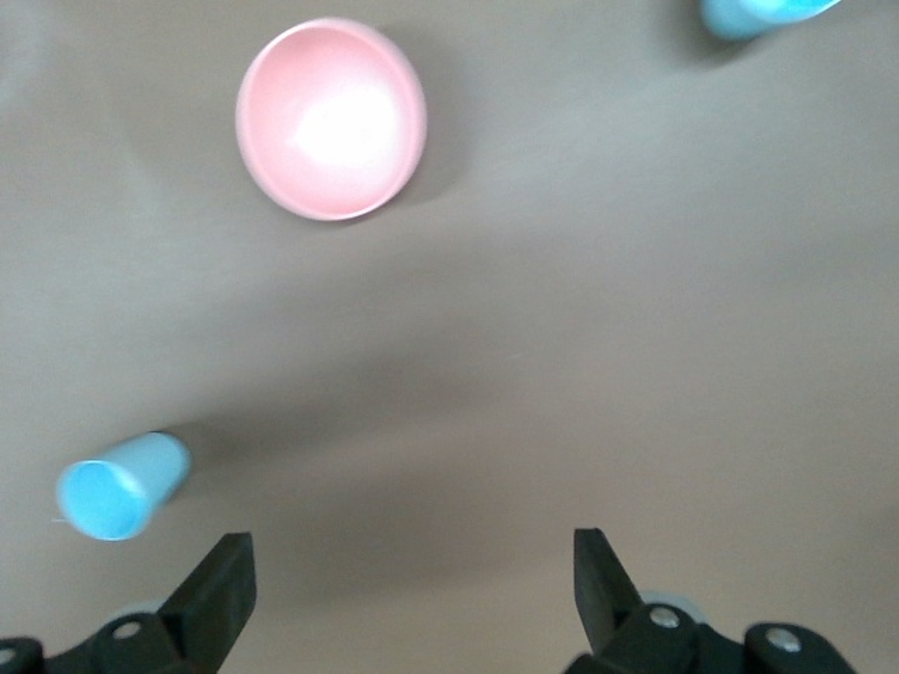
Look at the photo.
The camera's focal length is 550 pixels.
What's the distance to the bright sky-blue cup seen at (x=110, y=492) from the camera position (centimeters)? 49.6 centimeters.
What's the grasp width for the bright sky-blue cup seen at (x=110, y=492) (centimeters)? 7.5 centimeters.
